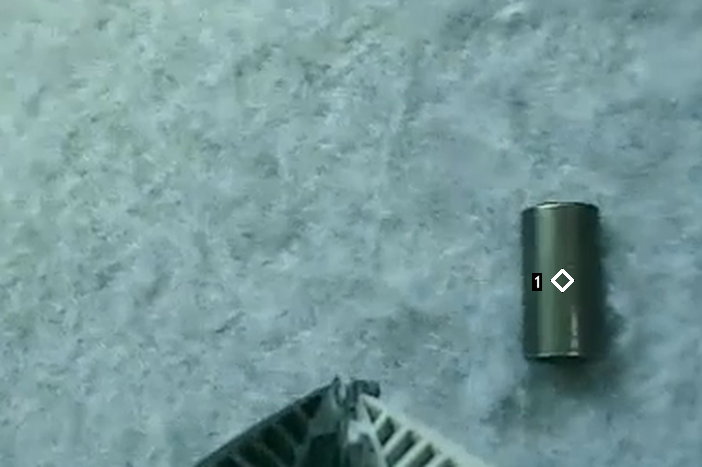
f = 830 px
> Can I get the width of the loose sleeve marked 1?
About 0.018 m.
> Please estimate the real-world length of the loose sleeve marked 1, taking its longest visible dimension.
About 0.034 m.
